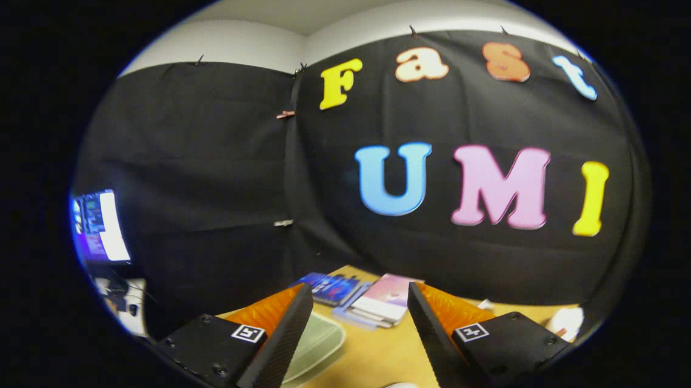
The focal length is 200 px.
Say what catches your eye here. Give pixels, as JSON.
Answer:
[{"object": "wooden table", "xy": [377, 356]}, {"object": "lit screen", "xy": [100, 225]}]

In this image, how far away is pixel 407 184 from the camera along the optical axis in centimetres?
73.8

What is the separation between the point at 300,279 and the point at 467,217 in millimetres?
719

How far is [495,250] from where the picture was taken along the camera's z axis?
52.6 cm

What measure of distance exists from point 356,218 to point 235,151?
763 mm

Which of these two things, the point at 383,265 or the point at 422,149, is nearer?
the point at 422,149

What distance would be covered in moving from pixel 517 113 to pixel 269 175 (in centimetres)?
121.9

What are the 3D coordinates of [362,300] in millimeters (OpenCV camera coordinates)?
(44, 379, 534)

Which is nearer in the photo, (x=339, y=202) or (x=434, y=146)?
(x=434, y=146)

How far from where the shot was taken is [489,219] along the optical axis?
544 mm

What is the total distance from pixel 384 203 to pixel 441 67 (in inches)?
28.16

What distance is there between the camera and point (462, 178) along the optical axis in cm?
59.8

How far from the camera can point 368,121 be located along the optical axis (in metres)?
0.824

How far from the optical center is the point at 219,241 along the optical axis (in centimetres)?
85.9

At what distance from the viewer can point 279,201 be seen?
1117 millimetres

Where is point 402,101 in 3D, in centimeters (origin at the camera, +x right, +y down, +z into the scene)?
(22.3, -43.8, 71.1)

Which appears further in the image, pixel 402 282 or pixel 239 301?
pixel 239 301

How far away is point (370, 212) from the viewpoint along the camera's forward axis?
86.7cm
